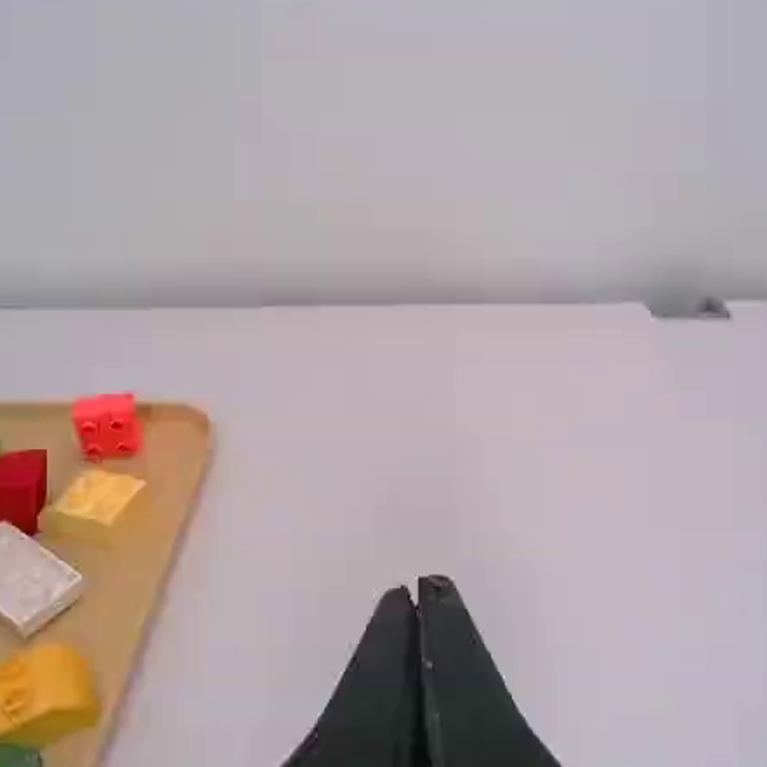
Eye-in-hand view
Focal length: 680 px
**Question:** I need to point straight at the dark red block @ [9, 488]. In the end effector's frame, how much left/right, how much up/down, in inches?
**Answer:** Left by 7.8in, down by 4.8in

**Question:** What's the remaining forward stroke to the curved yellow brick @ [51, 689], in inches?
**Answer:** 4.2in

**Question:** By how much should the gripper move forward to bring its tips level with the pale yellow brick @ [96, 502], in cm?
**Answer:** 20.5cm

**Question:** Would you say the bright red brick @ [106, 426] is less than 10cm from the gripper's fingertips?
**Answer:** No

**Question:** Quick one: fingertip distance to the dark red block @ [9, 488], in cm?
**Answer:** 30.7cm

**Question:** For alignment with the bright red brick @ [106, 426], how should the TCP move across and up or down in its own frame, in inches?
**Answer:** Left by 7.0in, down by 4.9in

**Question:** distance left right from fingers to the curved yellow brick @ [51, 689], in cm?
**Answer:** Left by 13.9cm

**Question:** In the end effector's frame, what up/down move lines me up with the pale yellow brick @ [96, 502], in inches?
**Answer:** Down by 5.3in

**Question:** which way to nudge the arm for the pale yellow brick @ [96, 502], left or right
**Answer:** Left

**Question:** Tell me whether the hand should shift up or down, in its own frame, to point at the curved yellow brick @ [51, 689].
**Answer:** Down

